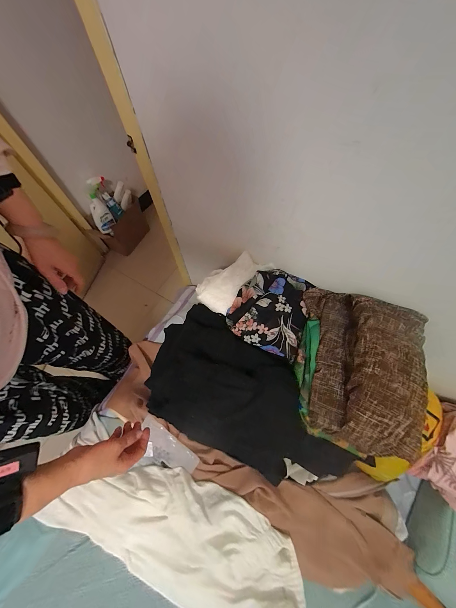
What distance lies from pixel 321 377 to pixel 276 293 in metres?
0.177

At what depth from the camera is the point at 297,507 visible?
1.708ft

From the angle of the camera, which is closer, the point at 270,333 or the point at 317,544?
the point at 270,333

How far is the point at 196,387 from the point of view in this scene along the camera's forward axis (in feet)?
1.481

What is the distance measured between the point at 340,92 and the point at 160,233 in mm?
1461

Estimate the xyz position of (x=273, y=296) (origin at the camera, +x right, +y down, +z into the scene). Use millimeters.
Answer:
(92, -15, 439)

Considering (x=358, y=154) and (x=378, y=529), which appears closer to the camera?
(x=358, y=154)

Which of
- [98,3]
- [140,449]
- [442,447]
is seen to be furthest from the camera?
[442,447]

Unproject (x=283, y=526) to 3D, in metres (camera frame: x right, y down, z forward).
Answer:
(0.128, 0.514, 0.511)

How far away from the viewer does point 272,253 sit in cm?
45.5

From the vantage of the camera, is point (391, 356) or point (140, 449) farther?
point (140, 449)

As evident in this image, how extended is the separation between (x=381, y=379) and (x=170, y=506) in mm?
553

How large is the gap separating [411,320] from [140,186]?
143.7 centimetres

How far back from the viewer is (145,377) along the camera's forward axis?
62.8cm

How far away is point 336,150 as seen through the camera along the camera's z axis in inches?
8.40

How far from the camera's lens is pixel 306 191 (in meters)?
0.297

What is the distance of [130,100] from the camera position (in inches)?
13.61

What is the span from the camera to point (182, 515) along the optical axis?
0.509 metres

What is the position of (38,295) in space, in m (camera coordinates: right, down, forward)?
(-0.375, -0.018, 0.437)

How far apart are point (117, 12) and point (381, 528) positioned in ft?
3.300

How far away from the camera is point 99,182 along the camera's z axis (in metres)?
1.178

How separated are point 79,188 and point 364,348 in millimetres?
1480

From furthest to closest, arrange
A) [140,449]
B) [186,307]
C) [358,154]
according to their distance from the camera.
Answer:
[186,307], [140,449], [358,154]
